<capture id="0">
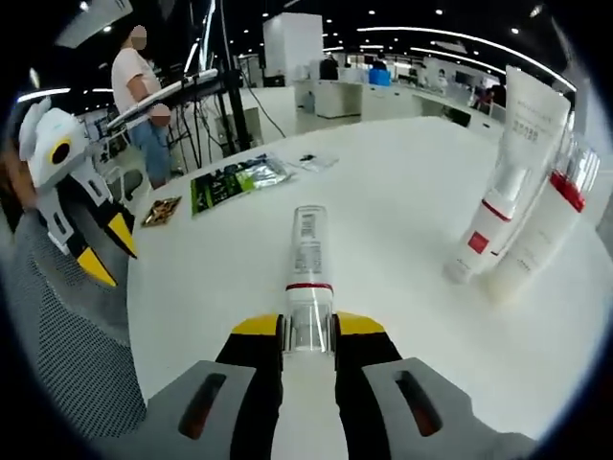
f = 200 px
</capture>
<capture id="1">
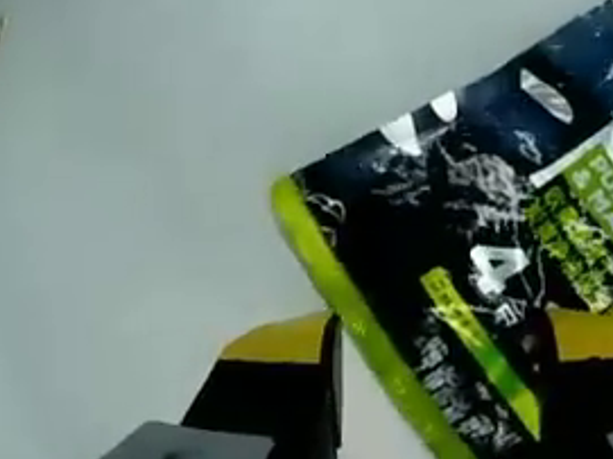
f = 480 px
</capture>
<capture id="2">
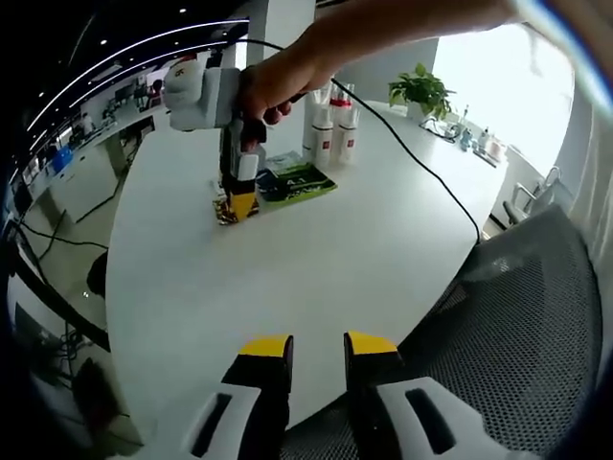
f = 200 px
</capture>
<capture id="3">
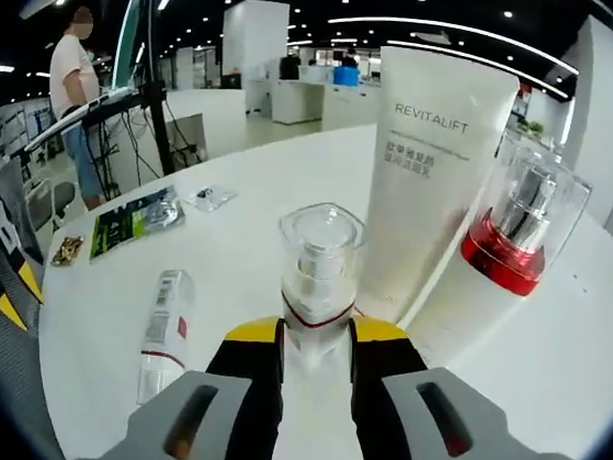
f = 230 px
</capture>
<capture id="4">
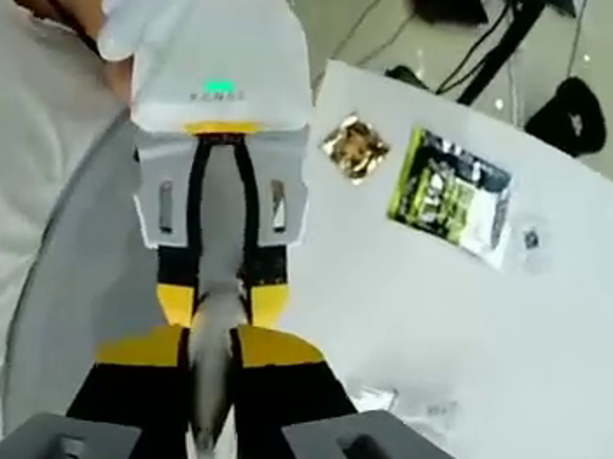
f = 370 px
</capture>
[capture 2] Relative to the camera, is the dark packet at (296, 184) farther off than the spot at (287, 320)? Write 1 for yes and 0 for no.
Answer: 1
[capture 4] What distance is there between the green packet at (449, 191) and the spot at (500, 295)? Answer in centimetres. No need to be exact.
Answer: 14
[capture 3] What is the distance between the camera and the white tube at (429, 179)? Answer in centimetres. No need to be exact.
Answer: 8
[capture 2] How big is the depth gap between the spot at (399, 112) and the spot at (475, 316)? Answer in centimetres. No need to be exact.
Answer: 90
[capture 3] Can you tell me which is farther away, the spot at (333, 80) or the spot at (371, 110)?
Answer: spot at (333, 80)
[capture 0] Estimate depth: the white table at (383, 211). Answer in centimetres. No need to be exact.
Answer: 22
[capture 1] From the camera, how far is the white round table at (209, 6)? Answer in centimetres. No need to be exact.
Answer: 18
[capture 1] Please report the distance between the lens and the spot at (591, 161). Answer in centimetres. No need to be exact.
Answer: 13
